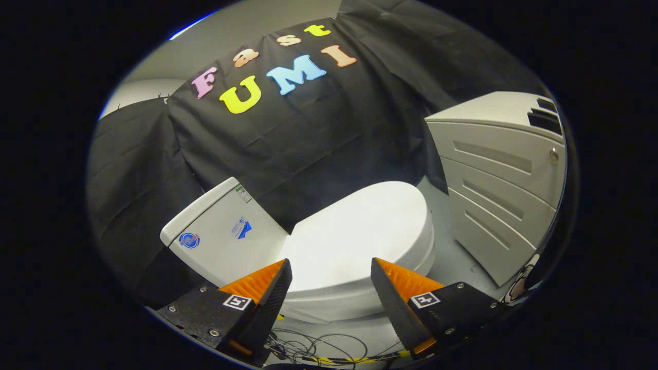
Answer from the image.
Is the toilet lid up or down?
The toilet lid is down.
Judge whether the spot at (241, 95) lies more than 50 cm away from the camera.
yep
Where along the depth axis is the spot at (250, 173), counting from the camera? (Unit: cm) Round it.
99 cm
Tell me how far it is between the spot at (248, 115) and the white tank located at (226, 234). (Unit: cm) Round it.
96 cm
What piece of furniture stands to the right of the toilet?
A white cabinet with drawers
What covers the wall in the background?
Black fabric
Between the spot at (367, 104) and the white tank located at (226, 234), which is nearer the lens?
the white tank located at (226, 234)
